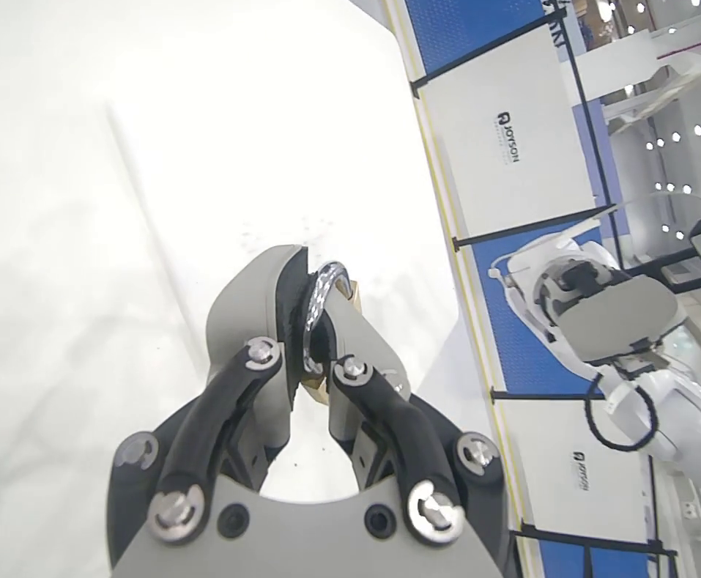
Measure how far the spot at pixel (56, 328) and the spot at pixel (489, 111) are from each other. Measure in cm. 361.8 cm
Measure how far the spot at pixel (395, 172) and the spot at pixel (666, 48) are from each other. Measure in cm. 550.1 cm
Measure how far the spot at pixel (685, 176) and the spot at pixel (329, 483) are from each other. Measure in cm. 612.7 cm
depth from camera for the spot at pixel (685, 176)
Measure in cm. 447.2 cm
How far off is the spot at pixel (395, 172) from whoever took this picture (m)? 0.573 m
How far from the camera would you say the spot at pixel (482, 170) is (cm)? 329.4 cm
